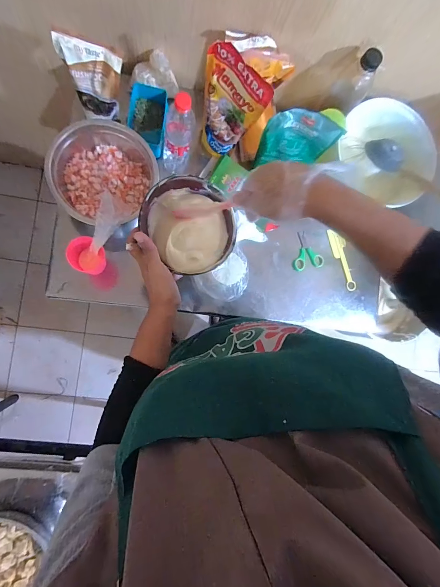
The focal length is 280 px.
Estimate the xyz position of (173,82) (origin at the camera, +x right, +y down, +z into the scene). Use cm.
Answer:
(-12.0, -53.1, 73.5)

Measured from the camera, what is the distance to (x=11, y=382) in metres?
1.228

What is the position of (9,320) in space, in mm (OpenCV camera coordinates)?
(-974, 125, 1258)

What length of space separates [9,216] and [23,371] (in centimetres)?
75.1

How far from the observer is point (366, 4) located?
57.3 cm

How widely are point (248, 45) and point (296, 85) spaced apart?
167 millimetres

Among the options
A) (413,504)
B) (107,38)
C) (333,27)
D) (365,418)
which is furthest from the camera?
(107,38)

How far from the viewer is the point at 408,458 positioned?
0.172 meters

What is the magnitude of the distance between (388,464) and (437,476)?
0.024m

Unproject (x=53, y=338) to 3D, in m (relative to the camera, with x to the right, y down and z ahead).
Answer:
(-0.796, 0.215, 1.301)

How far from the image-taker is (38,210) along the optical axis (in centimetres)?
132.8

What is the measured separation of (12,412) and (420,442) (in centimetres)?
145.9

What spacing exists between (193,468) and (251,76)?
2.133 feet

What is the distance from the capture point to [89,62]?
1.924 feet

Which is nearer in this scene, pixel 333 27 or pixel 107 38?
pixel 333 27

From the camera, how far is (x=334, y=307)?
81.5cm

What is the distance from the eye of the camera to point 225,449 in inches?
7.90

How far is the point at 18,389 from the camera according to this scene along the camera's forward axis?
4.009ft

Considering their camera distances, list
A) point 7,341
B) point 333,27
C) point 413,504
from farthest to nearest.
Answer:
1. point 7,341
2. point 333,27
3. point 413,504

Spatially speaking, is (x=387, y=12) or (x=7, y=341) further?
(x=7, y=341)

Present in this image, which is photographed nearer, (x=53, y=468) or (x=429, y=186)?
(x=53, y=468)

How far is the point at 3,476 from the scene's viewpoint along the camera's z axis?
25.71 inches

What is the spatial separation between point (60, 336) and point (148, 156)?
103.5 cm
